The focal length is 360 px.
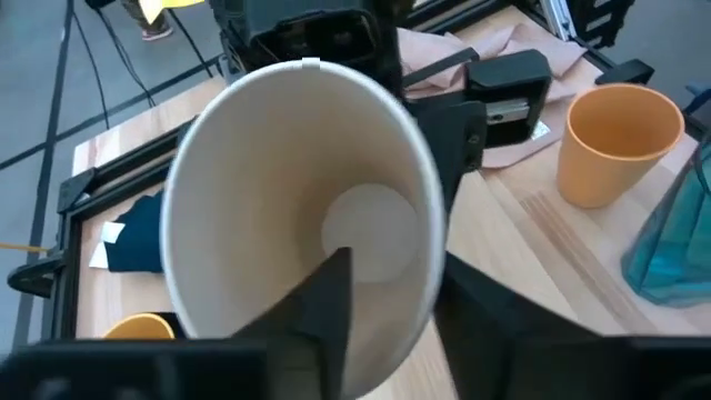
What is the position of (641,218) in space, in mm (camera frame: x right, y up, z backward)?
(277, -15, -348)

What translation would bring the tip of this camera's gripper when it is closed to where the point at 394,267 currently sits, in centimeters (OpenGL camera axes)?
(0.6, -1.0, -5.3)

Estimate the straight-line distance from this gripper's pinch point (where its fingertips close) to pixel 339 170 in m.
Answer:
0.060

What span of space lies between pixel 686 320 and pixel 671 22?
4.953ft

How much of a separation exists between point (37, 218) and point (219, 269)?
8.497 feet

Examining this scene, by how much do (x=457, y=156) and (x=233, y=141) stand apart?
9.3cm

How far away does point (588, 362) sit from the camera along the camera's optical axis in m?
0.042

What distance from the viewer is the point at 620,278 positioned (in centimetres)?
32.8

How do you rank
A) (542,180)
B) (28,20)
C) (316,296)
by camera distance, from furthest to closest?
(28,20), (542,180), (316,296)

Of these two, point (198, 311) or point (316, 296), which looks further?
point (198, 311)

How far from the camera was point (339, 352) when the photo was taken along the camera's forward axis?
7.8 cm

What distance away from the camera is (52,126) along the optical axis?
2427mm

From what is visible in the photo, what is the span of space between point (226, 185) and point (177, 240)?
0.025 metres

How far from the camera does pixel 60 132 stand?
2364mm

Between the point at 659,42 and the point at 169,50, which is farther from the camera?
the point at 169,50

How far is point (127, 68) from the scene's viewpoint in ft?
8.383

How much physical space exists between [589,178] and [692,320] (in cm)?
14.4

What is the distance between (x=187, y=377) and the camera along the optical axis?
3.6 cm

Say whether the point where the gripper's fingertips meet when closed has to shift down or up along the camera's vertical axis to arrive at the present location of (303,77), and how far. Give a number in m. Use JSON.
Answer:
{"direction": "up", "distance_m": 0.054}

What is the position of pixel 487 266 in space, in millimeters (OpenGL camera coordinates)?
(114, -56, -317)

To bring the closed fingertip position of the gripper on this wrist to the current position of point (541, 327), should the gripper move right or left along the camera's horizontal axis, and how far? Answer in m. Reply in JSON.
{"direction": "right", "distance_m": 0.021}

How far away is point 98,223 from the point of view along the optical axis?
1.743ft

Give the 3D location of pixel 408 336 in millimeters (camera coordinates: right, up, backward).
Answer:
(11, -28, -77)

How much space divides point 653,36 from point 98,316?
177.9 centimetres

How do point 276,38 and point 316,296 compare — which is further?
point 276,38

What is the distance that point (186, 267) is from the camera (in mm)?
108

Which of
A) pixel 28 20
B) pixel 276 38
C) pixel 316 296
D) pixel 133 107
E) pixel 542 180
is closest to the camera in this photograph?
pixel 316 296
